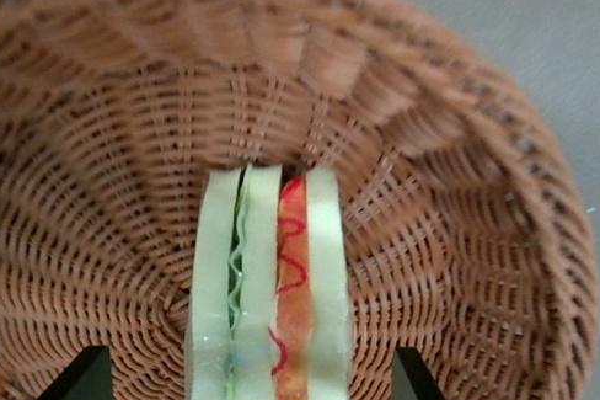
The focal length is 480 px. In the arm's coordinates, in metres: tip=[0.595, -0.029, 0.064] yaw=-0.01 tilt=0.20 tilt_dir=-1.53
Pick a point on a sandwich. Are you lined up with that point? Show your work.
Sandwich: pixel (268, 294)
Where the gripper would land: (255, 354)
Gap right in the picture ≈ 0.005 m
Gap up in the picture ≈ 0.026 m
Picture right, in the arm's axes = (cos(yaw), sin(yaw)) = (cos(-0.01), sin(-0.01)) = (1.000, -0.010)
Picture up, in the arm's axes = (-sin(yaw), cos(yaw)) = (0.010, 1.000)
Move = gap right · picture right + gap up · picture up = 0.005 · (1.000, -0.010) + 0.026 · (0.010, 1.000) = (0.005, 0.026) m
New position = tip + move = (0.595, -0.029) + (0.005, 0.026) = (0.600, -0.003) m
Distance to move = √(0.005² + 0.026²) = 0.026 m
Lined up (within 0.02 m)? 0.026 ≥ 0.02, so no
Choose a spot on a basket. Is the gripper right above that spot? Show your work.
Basket: pixel (67, 208)
Where the gripper would land: (255, 354)
Gap right in the picture ≈ -0.079 m
Gap up in the picture ≈ 0.034 m
Picture right, in the arm's axes = (cos(yaw), sin(yaw)) = (cos(-0.01), sin(-0.01)) = (1.000, -0.010)
Picture up, in the arm's axes = (-sin(yaw), cos(yaw)) = (0.010, 1.000)
Move = gap right · picture right + gap up · picture up = -0.079 · (1.000, -0.010) + 0.034 · (0.010, 1.000) = (-0.079, 0.035) m
New position = tip + move = (0.595, -0.029) + (-0.079, 0.035) = (0.516, 0.006) m
Distance to move = √((-0.079)² + 0.035²) = 0.086 m
Lined up (within 0.02 m)? 0.086 ≥ 0.02, so no
